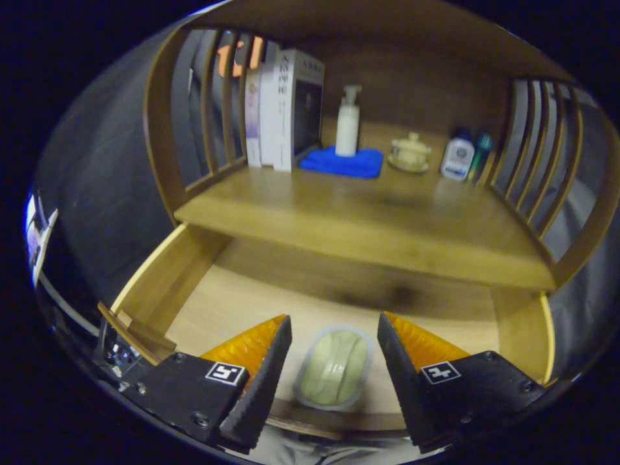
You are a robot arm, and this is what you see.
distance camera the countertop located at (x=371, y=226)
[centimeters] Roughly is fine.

The camera is 21 cm from the countertop located at (x=371, y=226).

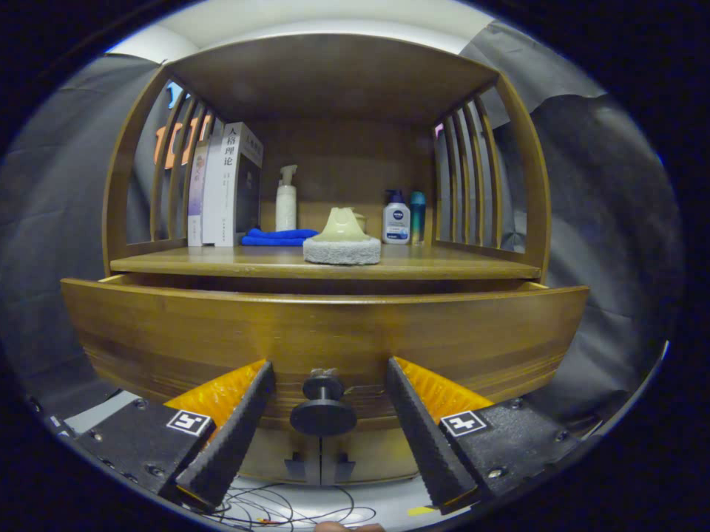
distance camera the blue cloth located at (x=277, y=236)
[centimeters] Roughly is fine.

The camera is 39 cm from the blue cloth located at (x=277, y=236).

